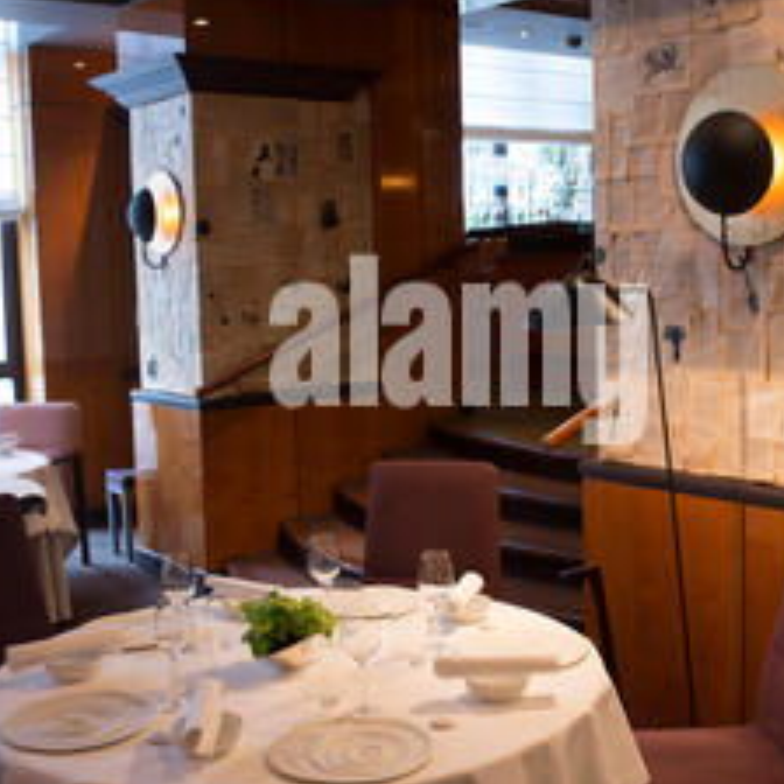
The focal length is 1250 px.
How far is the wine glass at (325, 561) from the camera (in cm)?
291.0
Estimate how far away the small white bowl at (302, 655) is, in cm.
269.8
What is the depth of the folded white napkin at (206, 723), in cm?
230.1
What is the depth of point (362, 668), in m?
2.512
